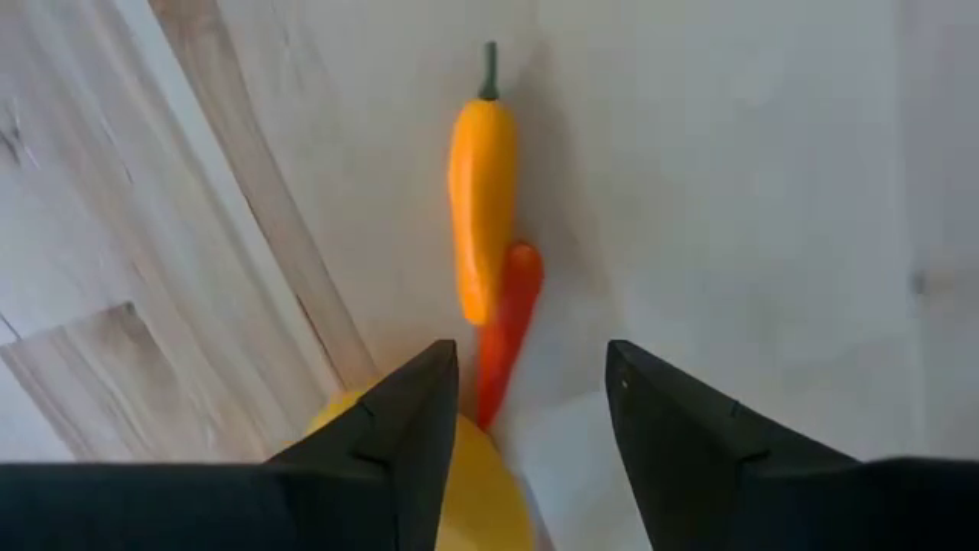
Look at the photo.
In the pointing direction, the distance still to close between the jaws and the yellow lemon located at (x=465, y=482) is 0.005 m.
For the fingers to line up with the yellow lemon located at (x=465, y=482), the hand should shift 0.017 m to the left.
Seen from the hand camera, aiming at the yellow lemon located at (x=465, y=482) calls for a shift down.
